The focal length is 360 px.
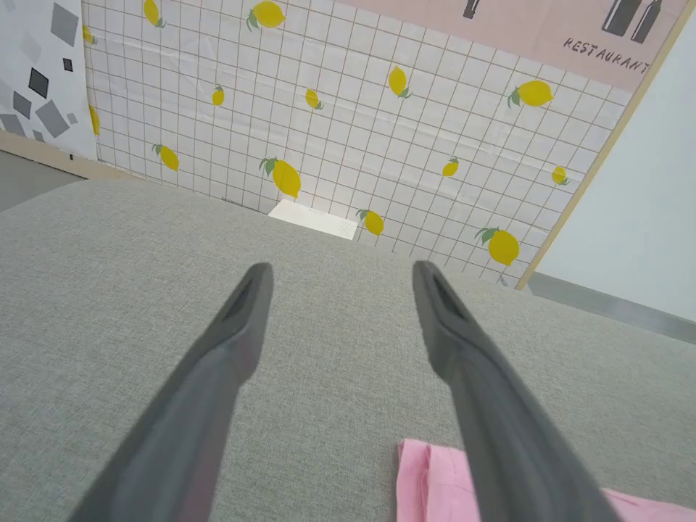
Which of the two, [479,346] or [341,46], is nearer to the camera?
[479,346]

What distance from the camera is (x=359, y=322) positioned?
30.0 cm

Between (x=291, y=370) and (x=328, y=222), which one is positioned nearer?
(x=291, y=370)

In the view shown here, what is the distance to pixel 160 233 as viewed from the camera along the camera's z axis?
0.33m

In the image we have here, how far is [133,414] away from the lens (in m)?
0.19

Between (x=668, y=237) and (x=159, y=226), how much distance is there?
3.977 feet

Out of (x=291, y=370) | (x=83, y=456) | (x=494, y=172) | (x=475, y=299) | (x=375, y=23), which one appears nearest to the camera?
(x=83, y=456)

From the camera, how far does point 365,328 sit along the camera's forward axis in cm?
29.6

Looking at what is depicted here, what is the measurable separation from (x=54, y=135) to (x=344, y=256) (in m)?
1.00

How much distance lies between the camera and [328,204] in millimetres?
889

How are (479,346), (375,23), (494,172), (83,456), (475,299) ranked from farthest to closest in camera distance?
(494,172)
(375,23)
(475,299)
(83,456)
(479,346)

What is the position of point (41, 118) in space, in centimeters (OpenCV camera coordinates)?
(-81.7, -38.0, 87.8)

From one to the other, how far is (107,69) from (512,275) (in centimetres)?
109.2

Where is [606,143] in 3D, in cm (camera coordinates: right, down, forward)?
(51.3, -23.5, 72.2)

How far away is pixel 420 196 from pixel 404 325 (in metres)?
0.58

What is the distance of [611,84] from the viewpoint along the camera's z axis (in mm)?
672

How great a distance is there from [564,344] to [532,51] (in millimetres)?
582

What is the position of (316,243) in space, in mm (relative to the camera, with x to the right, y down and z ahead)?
(-36, -19, 396)

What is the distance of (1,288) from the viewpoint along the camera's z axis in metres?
0.24

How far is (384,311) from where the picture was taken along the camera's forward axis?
322mm

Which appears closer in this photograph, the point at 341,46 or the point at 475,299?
the point at 475,299

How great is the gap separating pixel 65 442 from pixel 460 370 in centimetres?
20.5

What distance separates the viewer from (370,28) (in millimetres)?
683
